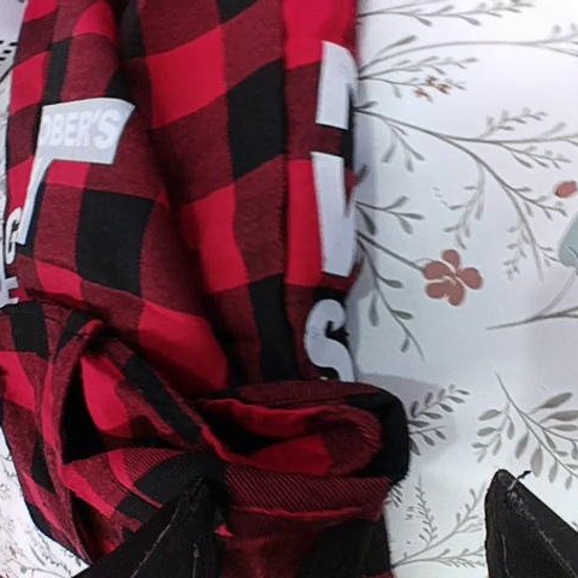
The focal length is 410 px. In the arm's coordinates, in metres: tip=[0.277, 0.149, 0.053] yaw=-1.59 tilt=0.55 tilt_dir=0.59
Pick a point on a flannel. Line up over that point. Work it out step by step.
Flannel: at (107, 349)
Where the gripper would land: (361, 481)
Gap right in the image ≈ -0.097 m
Gap up in the image ≈ 0.031 m
Image right, in the arm's axes = (cos(yaw), sin(yaw)) = (cos(-1.59), sin(-1.59)) = (-0.019, -1.000)
Image up, in the arm's axes = (-sin(yaw), cos(yaw)) = (1.000, -0.019)
Move = gap right × image right + gap up × image up = -0.097 × (-0.019, -1.000) + 0.031 × (1.000, -0.019) = (0.033, 0.096) m
Target = tip + move = (0.277, 0.149) + (0.033, 0.096) = (0.310, 0.245) m
Distance to move = √(0.033² + 0.096²) = 0.102 m
Lined up before the move (within 0.02 m)? 0.102 ≥ 0.02, so no
